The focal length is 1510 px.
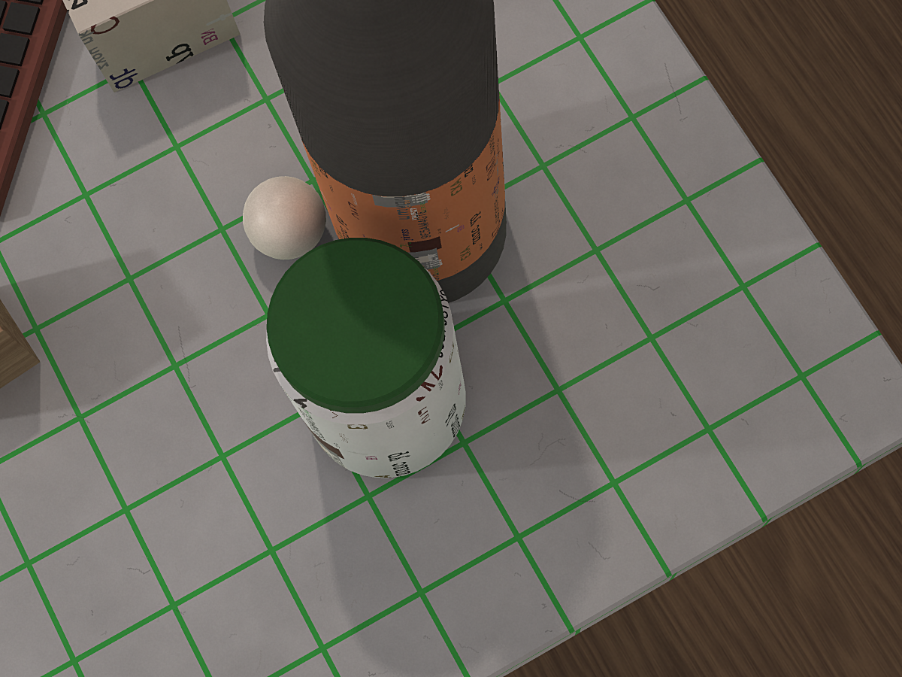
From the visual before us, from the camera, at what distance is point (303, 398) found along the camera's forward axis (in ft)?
2.114

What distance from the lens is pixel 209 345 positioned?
30.95 inches

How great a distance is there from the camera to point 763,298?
2.549 ft

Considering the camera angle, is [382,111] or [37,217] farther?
[37,217]

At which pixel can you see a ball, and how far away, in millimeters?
(284, 217), 760 millimeters

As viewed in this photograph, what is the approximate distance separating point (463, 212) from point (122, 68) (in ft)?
0.791

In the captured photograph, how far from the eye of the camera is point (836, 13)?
1.828m

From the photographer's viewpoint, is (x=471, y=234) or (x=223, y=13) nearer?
(x=471, y=234)

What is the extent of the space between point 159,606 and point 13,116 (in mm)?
275

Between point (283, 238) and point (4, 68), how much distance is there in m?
0.192

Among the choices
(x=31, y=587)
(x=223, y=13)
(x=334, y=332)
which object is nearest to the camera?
(x=334, y=332)

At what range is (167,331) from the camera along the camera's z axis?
2.591 ft

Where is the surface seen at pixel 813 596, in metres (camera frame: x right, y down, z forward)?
(0.392, 0.278, 1.635)

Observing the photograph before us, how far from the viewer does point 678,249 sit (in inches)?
30.98

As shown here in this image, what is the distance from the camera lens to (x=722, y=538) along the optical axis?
0.744m

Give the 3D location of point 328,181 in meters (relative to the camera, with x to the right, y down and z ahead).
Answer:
(-0.053, -0.068, 0.653)

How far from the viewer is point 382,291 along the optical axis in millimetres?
638

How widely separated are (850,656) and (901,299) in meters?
0.408
